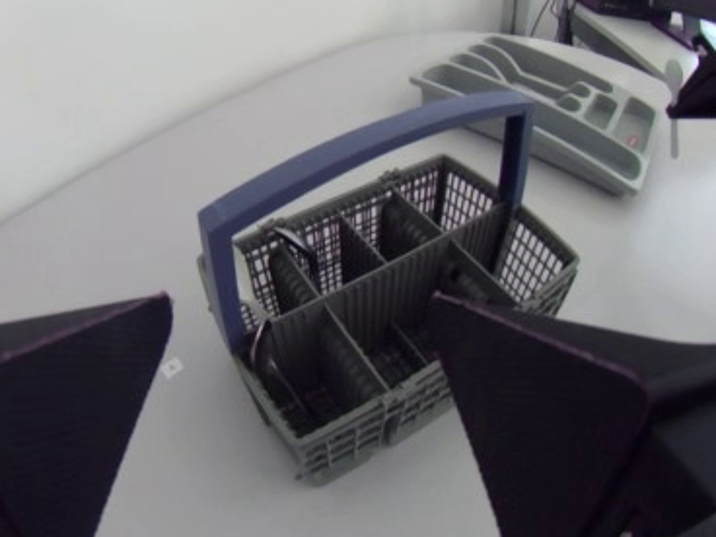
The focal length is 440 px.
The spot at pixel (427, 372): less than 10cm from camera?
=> no
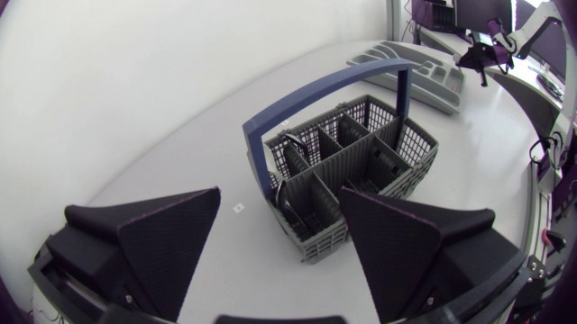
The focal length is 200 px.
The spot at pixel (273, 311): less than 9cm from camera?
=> no
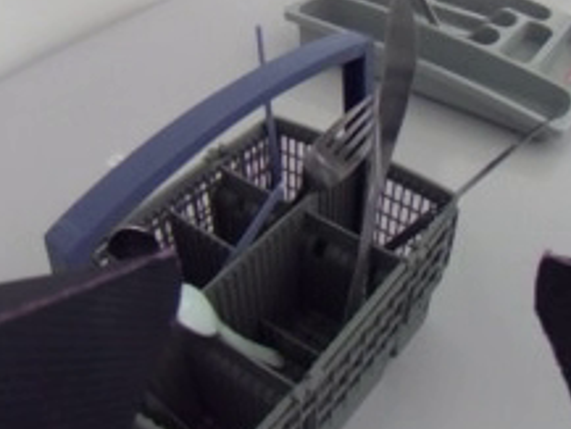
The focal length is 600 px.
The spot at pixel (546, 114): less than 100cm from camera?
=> yes
